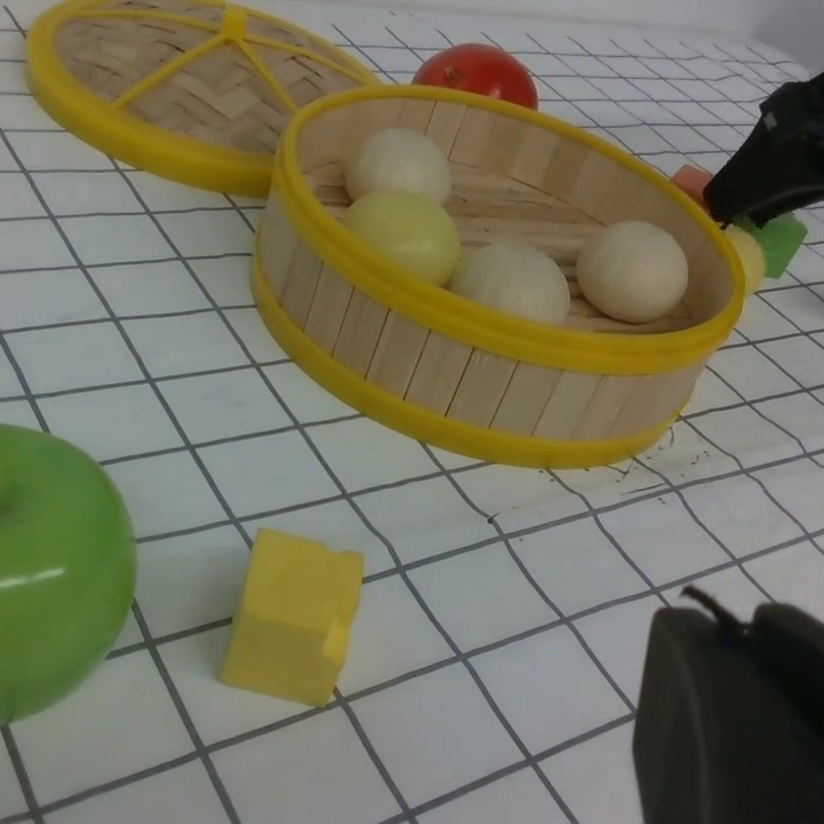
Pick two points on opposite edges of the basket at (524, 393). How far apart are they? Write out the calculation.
True size ≈ 19.4 cm
Edge pixels: (266, 205), (710, 353)
Size in the image = √((710 - 266)² + (353 - 205)²) = 468 px
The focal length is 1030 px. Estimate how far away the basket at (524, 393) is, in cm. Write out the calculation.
Distance from the camera = focal length × true size / size in the image = 1030 × 19.4 / 468 = 42.7 cm
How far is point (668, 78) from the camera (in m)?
0.899
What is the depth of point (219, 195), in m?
0.528
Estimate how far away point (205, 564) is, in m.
0.342
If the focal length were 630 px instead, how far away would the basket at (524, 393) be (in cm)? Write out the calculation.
Distance from the camera = focal length × true size / size in the image = 630 × 19.4 / 468 = 26.1 cm
